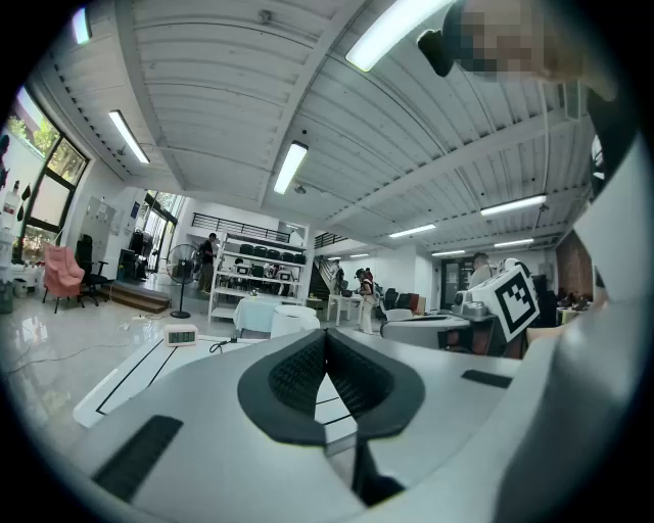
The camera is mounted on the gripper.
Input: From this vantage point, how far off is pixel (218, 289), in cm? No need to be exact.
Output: Roughly 264 cm
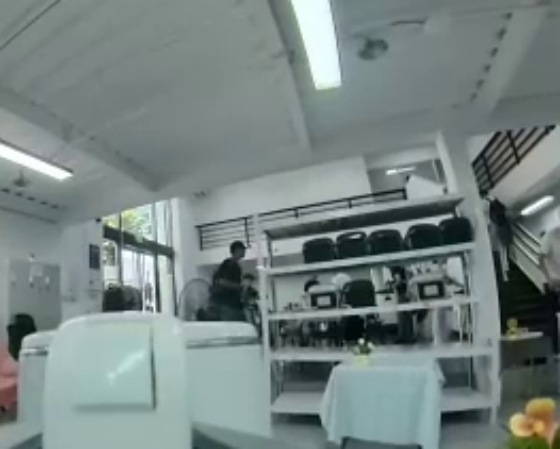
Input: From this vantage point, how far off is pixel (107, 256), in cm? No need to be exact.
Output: Roughly 475 cm
